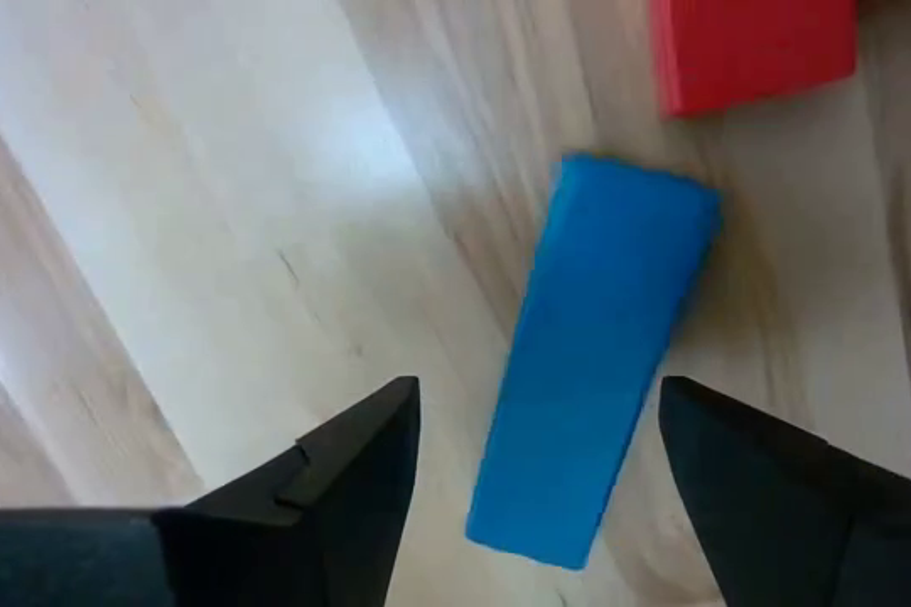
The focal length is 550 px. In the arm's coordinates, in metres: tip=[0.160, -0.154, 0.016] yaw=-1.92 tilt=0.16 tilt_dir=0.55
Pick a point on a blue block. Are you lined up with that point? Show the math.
Blue block: at (591, 356)
Where the gripper would land: (537, 391)
Gap right in the image ~ 0.011 m
Gap up in the image ~ 0.008 m
Image right, in the arm's axes = (cos(yaw), sin(yaw)) = (cos(-1.92), sin(-1.92)) = (-0.342, -0.940)
Image up, in the arm's axes = (-sin(yaw), cos(yaw)) = (0.940, -0.342)
Move = gap right * image right + gap up * image up = 0.011 * (-0.342, -0.940) + 0.008 * (0.940, -0.342) = (0.004, -0.013) m
Goal = tip + move = (0.160, -0.154) + (0.004, -0.013) = (0.164, -0.167) m
Length of the move = sqrt(0.004**2 + (-0.013)**2) = 0.014 m
Lined up (within 0.02 m)? 0.014 < 0.02, so yes
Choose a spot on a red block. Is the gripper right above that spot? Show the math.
Red block: at (754, 53)
Where the gripper would land: (537, 391)
Gap right in the image ~ 0.034 m
Gap up in the image ~ 0.065 m
Image right, in the arm's axes = (cos(yaw), sin(yaw)) = (cos(-1.92), sin(-1.92)) = (-0.342, -0.940)
Image up, in the arm's axes = (-sin(yaw), cos(yaw)) = (0.940, -0.342)
Move = gap right * image right + gap up * image up = 0.034 * (-0.342, -0.940) + 0.065 * (0.940, -0.342) = (0.049, -0.054) m
Goal = tip + move = (0.160, -0.154) + (0.049, -0.054) = (0.209, -0.208) m
Length of the move = sqrt(0.049**2 + (-0.054)**2) = 0.073 m
Lined up (within 0.02 m)? 0.073 >= 0.02, so no
